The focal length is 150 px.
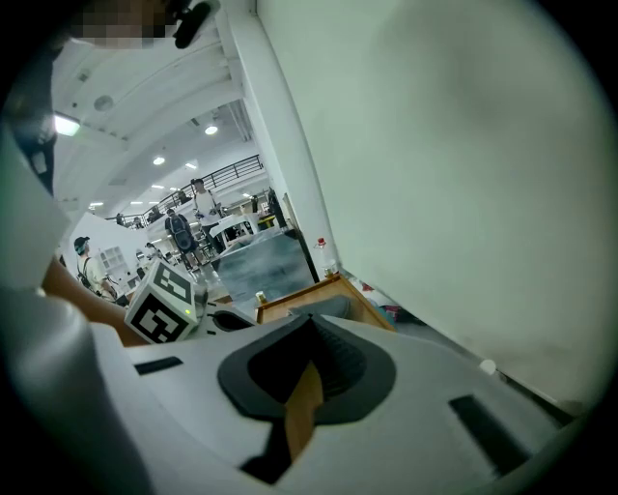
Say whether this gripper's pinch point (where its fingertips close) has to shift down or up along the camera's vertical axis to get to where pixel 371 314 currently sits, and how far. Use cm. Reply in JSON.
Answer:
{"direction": "down", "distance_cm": 10.9}

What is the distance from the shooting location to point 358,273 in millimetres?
662

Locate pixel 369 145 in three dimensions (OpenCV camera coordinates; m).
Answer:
(0.149, -0.244, 0.318)

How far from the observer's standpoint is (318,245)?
0.788 meters

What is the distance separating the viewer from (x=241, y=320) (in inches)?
8.38

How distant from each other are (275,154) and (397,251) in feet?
2.283

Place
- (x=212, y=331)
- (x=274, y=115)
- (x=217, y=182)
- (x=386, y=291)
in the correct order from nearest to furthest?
(x=212, y=331)
(x=386, y=291)
(x=274, y=115)
(x=217, y=182)

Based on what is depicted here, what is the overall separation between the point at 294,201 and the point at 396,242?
0.528 meters

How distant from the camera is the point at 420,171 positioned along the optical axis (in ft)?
0.741

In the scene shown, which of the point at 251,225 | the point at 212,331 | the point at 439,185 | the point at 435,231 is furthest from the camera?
the point at 251,225

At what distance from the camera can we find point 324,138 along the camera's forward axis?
0.496 metres

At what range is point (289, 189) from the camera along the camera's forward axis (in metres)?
0.715

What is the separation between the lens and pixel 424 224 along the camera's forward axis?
0.870 feet

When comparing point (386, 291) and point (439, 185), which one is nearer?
point (439, 185)

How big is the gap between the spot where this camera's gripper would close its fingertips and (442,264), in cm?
32.2

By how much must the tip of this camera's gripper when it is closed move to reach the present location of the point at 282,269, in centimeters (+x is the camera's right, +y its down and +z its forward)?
(-15.6, 11.0, 70.5)

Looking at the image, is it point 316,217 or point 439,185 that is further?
point 316,217

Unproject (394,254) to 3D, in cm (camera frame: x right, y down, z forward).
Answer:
(24.8, 4.2, 39.5)

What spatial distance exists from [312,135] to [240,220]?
5.962 feet

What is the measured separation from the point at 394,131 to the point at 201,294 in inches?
17.72

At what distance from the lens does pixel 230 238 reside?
2.218 metres

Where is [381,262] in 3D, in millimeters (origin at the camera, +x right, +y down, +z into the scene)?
(245, 75, 470)

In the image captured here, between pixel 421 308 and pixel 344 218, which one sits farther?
pixel 344 218

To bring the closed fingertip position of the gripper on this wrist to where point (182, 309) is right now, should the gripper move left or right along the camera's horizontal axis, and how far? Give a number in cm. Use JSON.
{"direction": "left", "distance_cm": 13.2}

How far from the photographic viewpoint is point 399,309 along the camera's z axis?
439 millimetres

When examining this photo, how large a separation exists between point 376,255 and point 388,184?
0.260 meters

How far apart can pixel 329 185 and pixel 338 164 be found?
0.137 metres
